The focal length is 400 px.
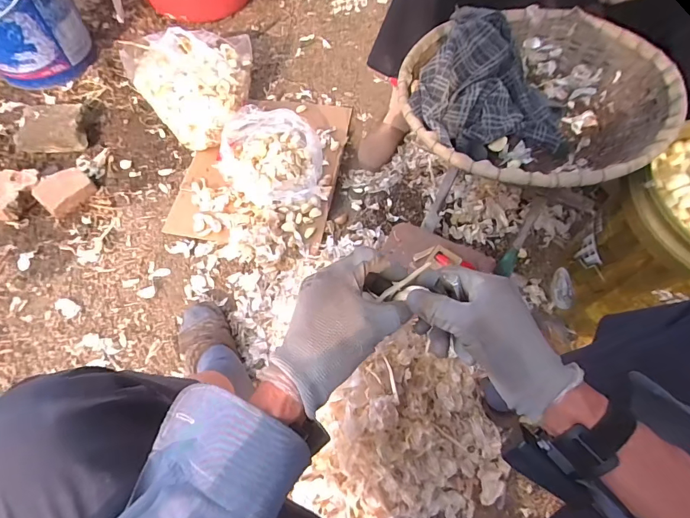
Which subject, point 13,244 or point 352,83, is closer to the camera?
point 13,244

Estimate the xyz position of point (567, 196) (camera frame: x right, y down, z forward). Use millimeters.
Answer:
(396, -111, 708)

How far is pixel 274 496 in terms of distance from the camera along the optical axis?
0.267m

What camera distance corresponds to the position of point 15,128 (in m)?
1.126

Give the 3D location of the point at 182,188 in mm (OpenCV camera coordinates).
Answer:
(-412, -179, 1028)

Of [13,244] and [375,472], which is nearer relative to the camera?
[375,472]

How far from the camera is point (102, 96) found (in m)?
1.204

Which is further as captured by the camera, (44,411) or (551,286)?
(551,286)

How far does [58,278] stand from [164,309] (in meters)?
0.261

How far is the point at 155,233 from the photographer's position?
962 mm

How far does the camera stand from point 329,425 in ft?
2.236

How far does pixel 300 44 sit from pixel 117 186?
0.770 m

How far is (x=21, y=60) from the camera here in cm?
112.7

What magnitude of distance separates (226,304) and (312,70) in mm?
836

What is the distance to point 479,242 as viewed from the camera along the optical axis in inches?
38.88

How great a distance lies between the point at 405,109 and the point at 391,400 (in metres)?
0.468

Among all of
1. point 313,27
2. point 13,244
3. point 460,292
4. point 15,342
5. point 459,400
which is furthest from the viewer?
point 313,27

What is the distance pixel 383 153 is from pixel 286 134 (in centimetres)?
26.3

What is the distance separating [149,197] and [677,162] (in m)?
1.105

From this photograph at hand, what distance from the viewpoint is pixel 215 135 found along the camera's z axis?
105.5 cm

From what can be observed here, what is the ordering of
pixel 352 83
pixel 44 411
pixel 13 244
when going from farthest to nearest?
pixel 352 83
pixel 13 244
pixel 44 411

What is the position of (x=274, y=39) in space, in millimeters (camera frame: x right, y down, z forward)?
(-241, -748, 1378)

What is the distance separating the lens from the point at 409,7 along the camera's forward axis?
2.961 feet
